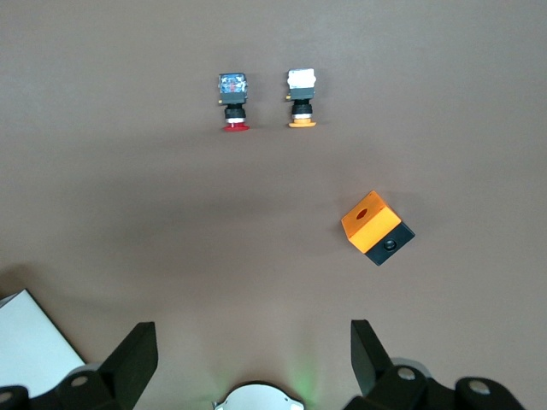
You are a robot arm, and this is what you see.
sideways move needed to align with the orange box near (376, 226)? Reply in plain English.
15.6 cm right to line up with the orange box near (376, 226).
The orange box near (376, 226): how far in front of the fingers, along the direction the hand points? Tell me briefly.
Approximately 30.1 cm.
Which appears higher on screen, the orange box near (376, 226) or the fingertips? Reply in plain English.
In the picture, the orange box near (376, 226) appears higher than the fingertips.
